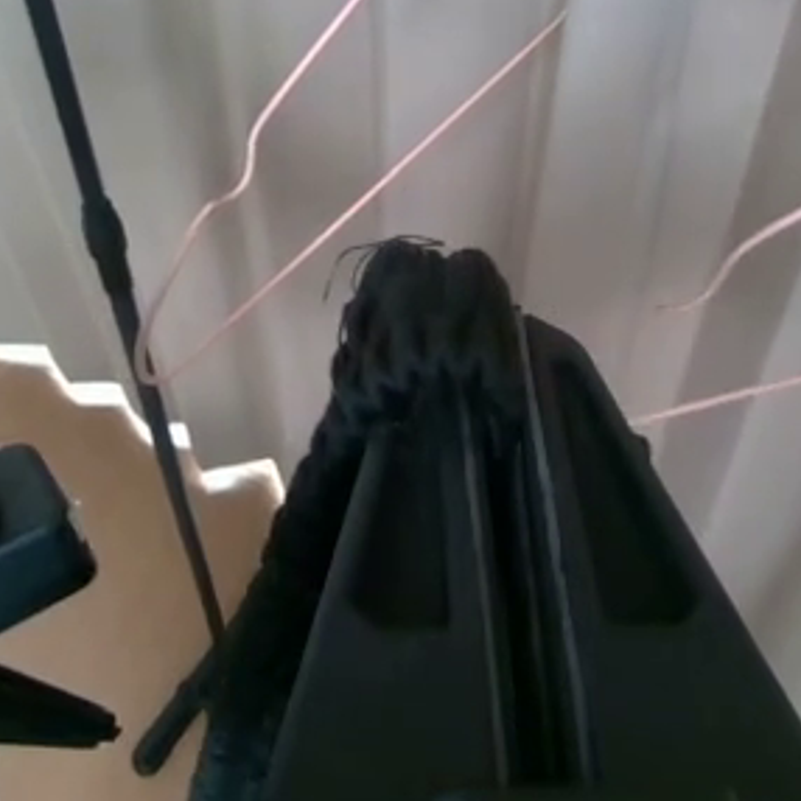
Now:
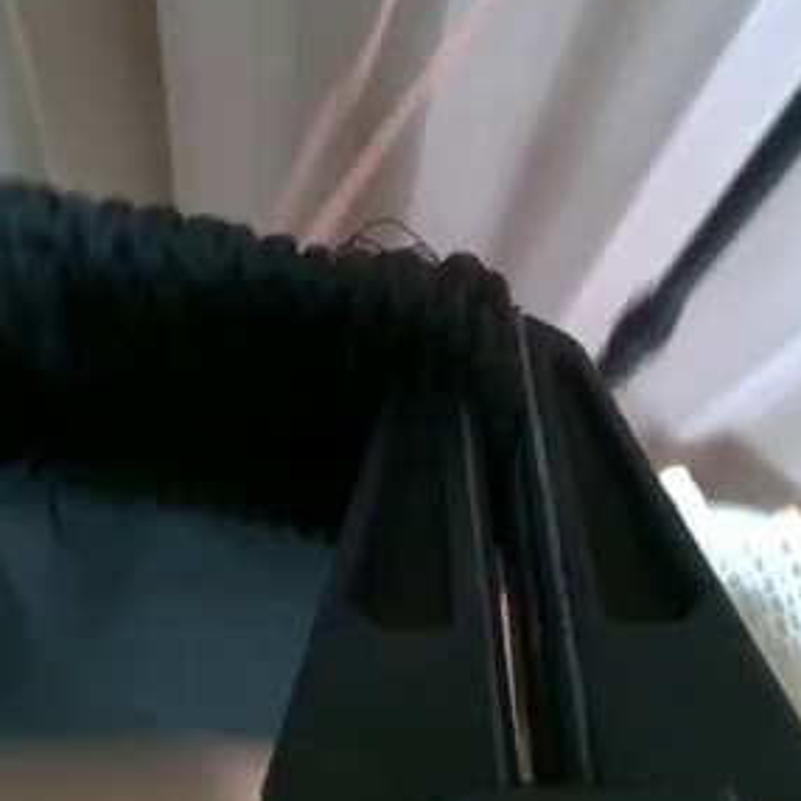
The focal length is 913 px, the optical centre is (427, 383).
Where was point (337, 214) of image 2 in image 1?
hidden
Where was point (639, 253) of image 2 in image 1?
out of view
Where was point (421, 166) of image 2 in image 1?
[733, 464]
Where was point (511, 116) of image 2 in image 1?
out of view
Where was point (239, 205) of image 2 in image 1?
hidden
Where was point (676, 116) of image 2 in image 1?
out of view
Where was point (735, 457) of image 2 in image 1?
out of view
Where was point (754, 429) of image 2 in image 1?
out of view
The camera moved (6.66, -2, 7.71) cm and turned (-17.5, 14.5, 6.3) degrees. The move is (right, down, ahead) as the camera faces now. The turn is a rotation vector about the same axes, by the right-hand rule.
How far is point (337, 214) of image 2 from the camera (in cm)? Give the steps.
Match in image 1: hidden, so can't triangulate
Depth by eye: about 104.7 cm
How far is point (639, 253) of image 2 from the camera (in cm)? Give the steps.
Match in image 1: out of view, so can't triangulate
Depth by eye: about 87.9 cm
